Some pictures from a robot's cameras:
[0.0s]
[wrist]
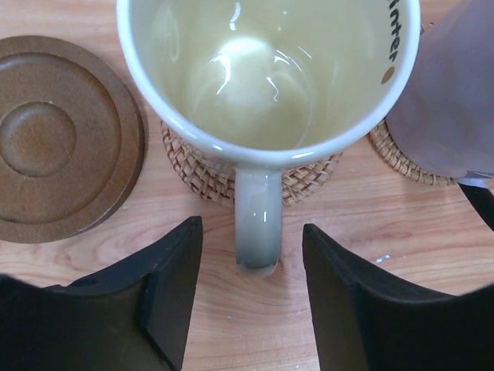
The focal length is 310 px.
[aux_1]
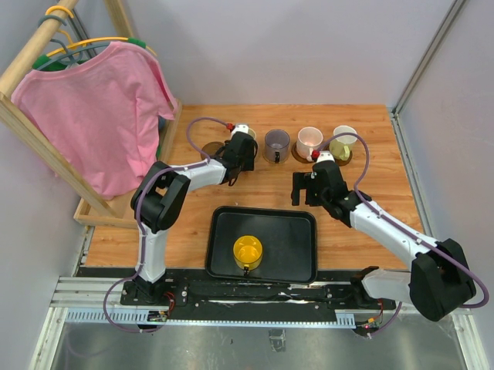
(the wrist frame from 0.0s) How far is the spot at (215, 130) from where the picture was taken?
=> 153 mm
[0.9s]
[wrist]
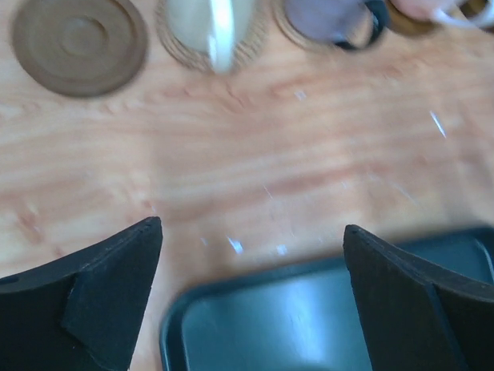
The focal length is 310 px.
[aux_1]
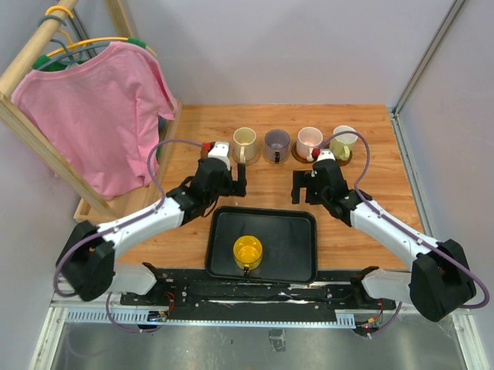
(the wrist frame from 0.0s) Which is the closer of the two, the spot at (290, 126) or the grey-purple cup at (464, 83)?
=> the grey-purple cup at (464, 83)
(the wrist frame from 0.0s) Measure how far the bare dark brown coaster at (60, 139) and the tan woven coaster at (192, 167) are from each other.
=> 73 mm
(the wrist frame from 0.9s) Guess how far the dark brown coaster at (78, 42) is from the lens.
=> 277 mm
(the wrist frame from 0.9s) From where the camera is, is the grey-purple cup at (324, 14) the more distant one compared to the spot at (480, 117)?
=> no
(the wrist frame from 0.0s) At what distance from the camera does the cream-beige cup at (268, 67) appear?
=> 146 mm
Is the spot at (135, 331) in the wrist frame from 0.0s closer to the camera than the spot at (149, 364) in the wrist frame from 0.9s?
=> yes
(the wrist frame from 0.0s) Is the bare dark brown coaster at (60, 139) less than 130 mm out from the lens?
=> no
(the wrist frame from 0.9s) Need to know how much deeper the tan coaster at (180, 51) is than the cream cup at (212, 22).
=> 65 mm
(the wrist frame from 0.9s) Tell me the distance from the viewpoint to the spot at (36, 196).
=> 256 mm
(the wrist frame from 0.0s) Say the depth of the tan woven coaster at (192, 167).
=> 174 mm
